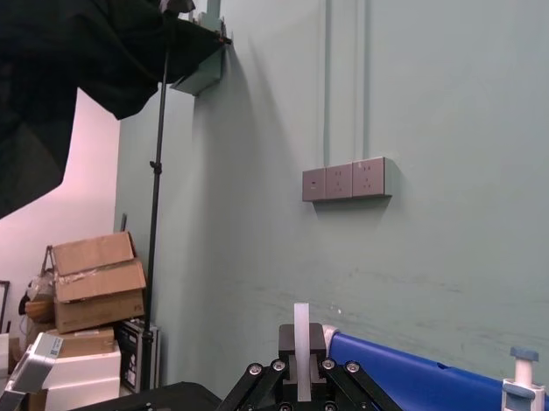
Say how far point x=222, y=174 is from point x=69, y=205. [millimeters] 1544 mm
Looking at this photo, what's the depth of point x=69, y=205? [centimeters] 234.4 cm
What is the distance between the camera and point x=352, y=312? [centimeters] 84.5 cm
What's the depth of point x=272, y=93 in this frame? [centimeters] 115.6 cm
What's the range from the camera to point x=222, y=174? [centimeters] 136.6 cm
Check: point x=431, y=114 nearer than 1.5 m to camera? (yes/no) Yes
